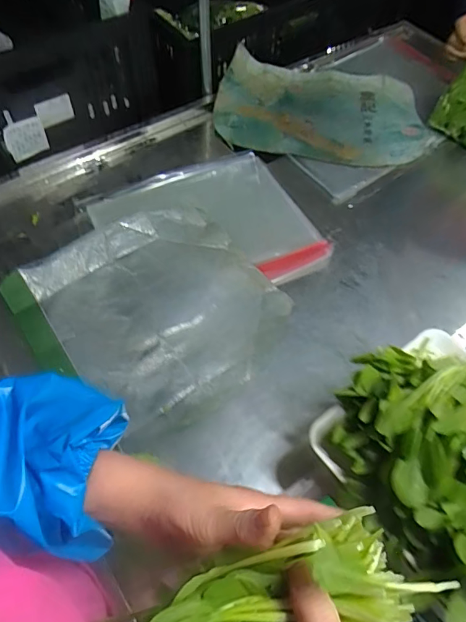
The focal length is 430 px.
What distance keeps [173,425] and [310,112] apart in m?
0.62

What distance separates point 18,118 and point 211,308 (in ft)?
1.42

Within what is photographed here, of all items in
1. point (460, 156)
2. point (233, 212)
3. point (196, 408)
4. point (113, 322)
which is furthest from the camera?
point (460, 156)

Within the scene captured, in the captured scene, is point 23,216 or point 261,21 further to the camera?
point 261,21

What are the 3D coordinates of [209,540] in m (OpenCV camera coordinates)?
(-0.015, 0.146, 0.276)

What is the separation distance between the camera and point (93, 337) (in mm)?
575

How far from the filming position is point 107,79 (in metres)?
0.76

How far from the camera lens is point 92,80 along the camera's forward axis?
735 millimetres

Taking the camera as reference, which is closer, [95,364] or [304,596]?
[304,596]

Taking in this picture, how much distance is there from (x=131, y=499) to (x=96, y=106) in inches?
27.60

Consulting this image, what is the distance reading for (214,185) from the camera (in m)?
0.71

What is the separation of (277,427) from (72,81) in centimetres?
63.3

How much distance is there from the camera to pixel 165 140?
80.7cm

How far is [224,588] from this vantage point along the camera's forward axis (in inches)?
10.87

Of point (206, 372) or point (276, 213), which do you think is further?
point (276, 213)

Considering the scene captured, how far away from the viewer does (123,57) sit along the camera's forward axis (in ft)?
2.44

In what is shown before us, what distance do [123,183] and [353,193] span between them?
0.38 metres

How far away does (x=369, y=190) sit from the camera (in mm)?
732

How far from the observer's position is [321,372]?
0.56 m

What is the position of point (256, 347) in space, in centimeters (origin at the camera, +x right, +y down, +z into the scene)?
(3.1, 4.7, 57.0)

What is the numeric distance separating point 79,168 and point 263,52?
0.47 metres

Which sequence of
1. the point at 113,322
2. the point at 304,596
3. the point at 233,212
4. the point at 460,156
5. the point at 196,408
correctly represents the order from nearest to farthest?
the point at 304,596
the point at 196,408
the point at 113,322
the point at 233,212
the point at 460,156

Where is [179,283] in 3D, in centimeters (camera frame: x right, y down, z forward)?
(-7.5, -3.8, 60.6)
